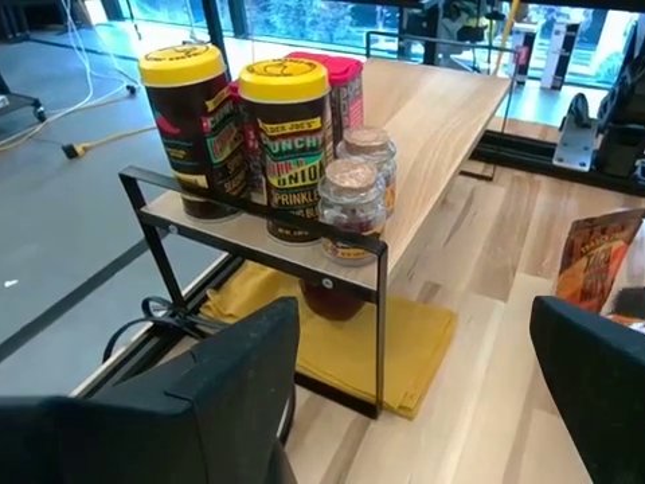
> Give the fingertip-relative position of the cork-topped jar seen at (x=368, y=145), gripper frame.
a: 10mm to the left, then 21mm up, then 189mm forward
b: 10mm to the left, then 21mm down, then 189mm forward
a
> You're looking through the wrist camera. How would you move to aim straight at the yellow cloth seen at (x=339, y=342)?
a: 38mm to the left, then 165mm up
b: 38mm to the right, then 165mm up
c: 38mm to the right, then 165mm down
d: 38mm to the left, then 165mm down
d
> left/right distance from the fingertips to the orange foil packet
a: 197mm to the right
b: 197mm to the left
a
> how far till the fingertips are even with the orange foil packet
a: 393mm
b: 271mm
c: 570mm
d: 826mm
b
